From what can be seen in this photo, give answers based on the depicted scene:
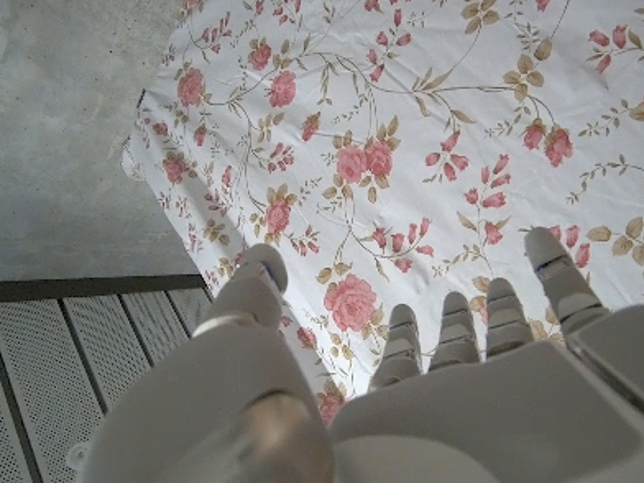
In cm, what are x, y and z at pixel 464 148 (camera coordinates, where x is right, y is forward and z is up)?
(19.3, 48.6, 11.4)

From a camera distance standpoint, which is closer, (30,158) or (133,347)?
(30,158)

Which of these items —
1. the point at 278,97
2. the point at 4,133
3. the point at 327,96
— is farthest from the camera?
the point at 4,133

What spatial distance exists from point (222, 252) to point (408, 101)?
428 millimetres

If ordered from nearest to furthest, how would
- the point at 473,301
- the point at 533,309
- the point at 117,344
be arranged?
the point at 533,309 < the point at 473,301 < the point at 117,344

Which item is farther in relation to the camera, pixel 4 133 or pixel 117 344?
pixel 117 344

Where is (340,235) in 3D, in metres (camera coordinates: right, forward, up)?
(0.033, 0.584, 0.007)

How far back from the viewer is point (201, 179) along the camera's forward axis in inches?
32.15

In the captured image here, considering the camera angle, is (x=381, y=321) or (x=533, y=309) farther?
(x=381, y=321)

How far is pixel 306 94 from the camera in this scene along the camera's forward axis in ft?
2.159

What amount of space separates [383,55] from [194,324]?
141.4cm

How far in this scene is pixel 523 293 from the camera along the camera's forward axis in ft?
1.392

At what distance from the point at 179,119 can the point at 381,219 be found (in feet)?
1.827

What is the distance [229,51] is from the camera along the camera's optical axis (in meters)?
0.791

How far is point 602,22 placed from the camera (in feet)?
1.335

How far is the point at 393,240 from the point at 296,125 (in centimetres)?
27.1

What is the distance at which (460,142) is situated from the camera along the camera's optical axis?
0.490 m

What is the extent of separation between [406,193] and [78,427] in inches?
45.59

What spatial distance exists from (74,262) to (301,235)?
3.795ft

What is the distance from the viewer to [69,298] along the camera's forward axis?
4.572 feet

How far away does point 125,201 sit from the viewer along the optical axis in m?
1.349

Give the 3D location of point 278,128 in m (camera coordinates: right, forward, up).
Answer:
(-0.075, 0.690, 0.185)

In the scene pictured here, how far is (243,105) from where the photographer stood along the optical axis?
2.460 ft
